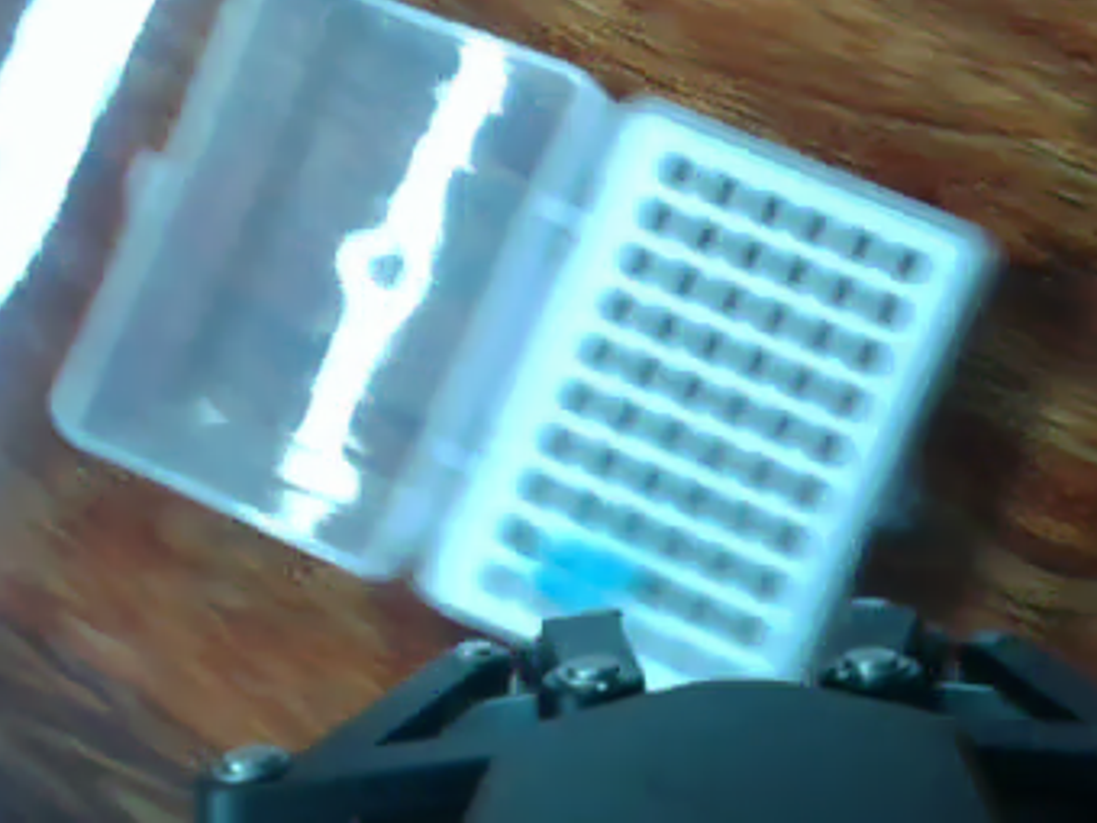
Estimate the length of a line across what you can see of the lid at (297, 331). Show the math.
True size ≈ 13.6 cm
Edges: (218, 507), (438, 21)
Size in pixels = sqrt((438 - 218)^2 + (507 - 21)^2) = 533 px
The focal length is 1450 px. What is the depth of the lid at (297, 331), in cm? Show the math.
Depth = focal length * true size / size in pixels = 1450 * 13.6 / 533 = 37.0 cm
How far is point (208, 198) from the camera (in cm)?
37.3
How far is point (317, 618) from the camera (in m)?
0.37
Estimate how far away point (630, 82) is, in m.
0.37
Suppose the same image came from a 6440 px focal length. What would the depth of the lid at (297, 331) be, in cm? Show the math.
Depth = focal length * true size / size in pixels = 6440 * 13.6 / 533 = 164.3 cm
